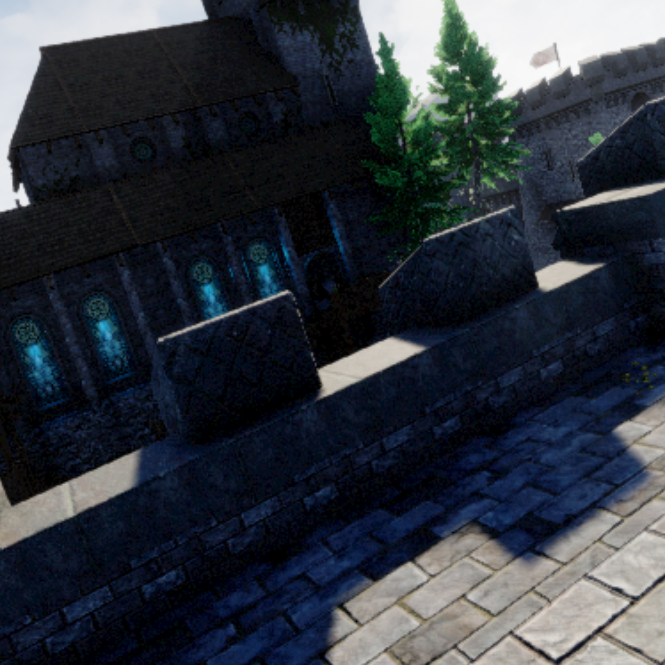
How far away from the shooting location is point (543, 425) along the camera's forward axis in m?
5.86

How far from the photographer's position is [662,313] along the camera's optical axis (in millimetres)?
7214

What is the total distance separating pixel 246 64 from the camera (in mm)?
30553

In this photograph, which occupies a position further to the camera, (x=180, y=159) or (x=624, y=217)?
(x=180, y=159)

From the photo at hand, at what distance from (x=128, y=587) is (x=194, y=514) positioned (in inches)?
28.5

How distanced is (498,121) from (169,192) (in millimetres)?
16764

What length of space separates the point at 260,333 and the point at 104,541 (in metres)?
2.12

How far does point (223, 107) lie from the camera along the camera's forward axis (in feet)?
96.0

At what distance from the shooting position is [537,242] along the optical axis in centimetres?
5716

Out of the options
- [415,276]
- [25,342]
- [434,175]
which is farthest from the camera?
[434,175]

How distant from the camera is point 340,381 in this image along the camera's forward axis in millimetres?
5534

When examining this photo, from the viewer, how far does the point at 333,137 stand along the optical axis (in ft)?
99.8

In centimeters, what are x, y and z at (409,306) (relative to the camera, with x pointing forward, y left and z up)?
(674, -86, 32)

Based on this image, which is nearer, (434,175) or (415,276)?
(415,276)

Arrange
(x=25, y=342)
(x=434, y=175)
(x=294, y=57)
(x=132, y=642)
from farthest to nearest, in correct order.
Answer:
(x=294, y=57) → (x=434, y=175) → (x=25, y=342) → (x=132, y=642)

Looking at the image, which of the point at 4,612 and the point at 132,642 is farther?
the point at 132,642

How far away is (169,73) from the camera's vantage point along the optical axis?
28785 mm

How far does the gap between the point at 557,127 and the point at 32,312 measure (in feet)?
154

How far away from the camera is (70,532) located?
4.19 meters

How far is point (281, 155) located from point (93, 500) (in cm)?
2661

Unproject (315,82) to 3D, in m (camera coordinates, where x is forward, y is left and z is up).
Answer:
(31.84, 1.08, 14.36)

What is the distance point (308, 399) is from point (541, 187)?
5601cm

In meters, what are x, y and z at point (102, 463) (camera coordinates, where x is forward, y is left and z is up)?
(23.46, 9.80, -5.46)
